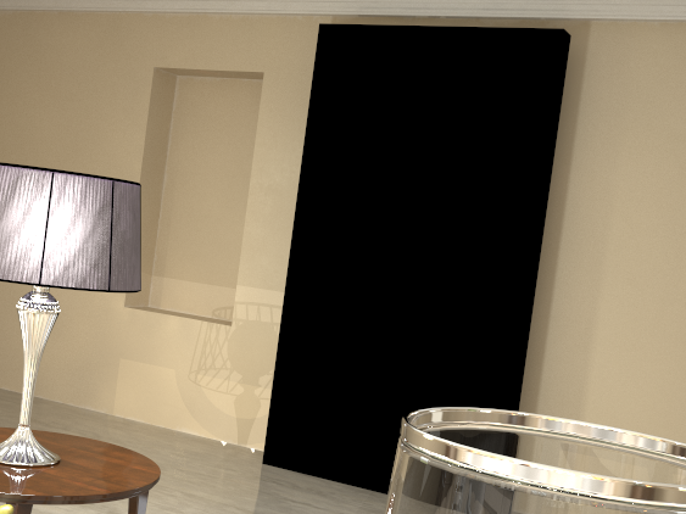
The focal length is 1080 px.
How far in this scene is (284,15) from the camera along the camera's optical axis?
5.58m

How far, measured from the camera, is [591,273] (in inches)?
192

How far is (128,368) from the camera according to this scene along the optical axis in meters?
5.89

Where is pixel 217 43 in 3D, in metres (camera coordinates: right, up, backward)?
(-0.67, 1.14, -5.74)

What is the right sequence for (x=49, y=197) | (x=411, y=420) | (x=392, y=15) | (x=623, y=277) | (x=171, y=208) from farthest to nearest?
1. (x=171, y=208)
2. (x=392, y=15)
3. (x=623, y=277)
4. (x=49, y=197)
5. (x=411, y=420)

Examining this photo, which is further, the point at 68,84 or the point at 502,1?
the point at 68,84

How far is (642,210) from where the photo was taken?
4.80m

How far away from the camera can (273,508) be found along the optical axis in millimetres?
4388

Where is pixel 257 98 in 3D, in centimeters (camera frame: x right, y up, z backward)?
(-47, 87, -589)

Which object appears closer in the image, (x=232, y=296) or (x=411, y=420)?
(x=411, y=420)

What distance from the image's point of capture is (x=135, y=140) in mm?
5937

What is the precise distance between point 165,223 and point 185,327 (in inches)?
27.3

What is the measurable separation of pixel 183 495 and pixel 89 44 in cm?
289

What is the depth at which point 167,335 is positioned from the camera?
5794mm

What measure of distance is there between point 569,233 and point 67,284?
3.08 m

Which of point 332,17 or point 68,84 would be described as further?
point 68,84

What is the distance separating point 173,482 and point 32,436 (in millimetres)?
2137

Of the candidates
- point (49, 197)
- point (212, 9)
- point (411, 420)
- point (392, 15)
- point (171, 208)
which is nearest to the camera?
point (411, 420)

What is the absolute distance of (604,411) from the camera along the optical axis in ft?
15.8

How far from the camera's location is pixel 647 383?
187 inches

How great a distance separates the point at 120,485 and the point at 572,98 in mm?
3225

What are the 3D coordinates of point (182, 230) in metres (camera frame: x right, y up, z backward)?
(-0.91, 0.15, -6.06)

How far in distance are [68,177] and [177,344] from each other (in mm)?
3523
